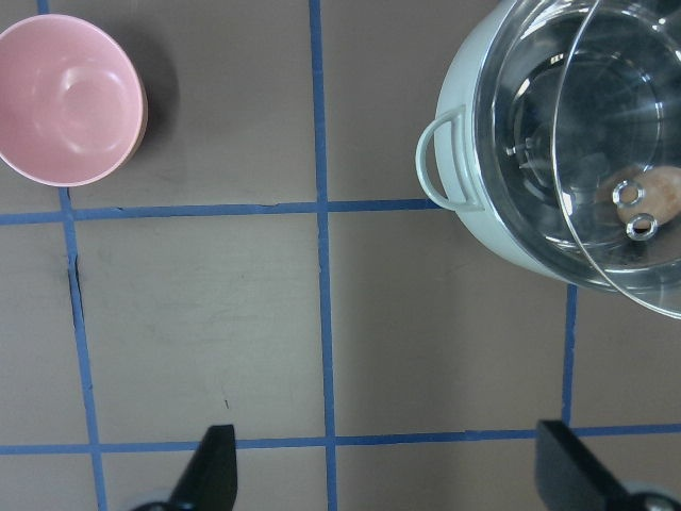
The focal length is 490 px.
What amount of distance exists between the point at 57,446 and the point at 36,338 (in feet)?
0.38

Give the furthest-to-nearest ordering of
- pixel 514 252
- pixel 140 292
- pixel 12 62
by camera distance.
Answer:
pixel 140 292, pixel 12 62, pixel 514 252

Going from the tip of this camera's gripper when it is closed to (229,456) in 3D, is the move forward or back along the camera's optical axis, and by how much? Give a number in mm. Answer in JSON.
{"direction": "back", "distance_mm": 22}

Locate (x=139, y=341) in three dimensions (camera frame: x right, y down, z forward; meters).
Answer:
(-0.200, 0.085, 0.481)

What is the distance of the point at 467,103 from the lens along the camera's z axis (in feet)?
1.09

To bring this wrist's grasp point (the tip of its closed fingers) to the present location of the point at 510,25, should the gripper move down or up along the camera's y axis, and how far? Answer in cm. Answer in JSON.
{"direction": "up", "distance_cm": 20.7}

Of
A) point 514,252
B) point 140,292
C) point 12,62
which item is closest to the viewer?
point 514,252

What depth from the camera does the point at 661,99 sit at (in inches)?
16.14

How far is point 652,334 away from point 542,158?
21.8 cm

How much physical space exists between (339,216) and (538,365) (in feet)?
0.81

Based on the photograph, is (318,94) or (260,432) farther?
(260,432)

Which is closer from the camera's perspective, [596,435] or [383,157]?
[383,157]

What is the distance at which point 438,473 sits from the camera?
0.50 meters

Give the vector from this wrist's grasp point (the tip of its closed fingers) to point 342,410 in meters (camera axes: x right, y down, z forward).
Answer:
(-0.015, 0.097, 0.332)

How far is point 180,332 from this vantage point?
0.48m

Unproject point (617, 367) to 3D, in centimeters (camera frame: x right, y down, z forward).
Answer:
(27.0, 11.2, 48.7)

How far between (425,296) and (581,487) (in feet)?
1.18

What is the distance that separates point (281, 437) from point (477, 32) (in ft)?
1.34

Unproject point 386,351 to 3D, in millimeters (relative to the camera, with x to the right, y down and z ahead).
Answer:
(41, 95, 483)

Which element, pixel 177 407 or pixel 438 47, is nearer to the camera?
pixel 438 47

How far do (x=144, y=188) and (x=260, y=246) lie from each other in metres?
0.12

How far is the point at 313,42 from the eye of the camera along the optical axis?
0.44 m

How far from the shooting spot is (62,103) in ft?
1.43

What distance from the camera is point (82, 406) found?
1.609ft

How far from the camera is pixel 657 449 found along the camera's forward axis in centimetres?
50.0

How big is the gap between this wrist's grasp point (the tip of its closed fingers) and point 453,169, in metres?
0.25

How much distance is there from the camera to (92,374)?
48.5cm
